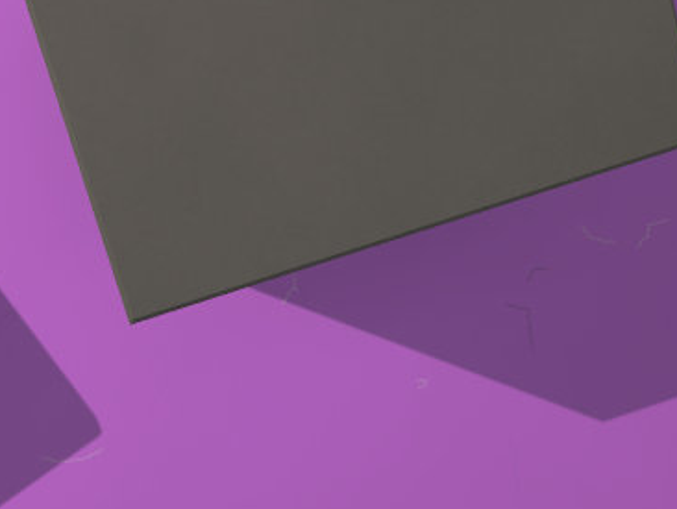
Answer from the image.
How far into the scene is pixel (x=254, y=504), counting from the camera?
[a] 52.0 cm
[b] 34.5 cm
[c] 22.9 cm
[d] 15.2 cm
[c]
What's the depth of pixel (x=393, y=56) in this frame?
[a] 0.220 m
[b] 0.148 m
[b]
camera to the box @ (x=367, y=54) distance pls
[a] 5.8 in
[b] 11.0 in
[a]
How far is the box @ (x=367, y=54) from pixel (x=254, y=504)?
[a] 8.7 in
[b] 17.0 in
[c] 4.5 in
[c]
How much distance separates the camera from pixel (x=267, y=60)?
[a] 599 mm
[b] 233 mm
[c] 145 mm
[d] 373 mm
[c]
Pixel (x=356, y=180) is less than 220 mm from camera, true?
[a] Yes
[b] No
[a]
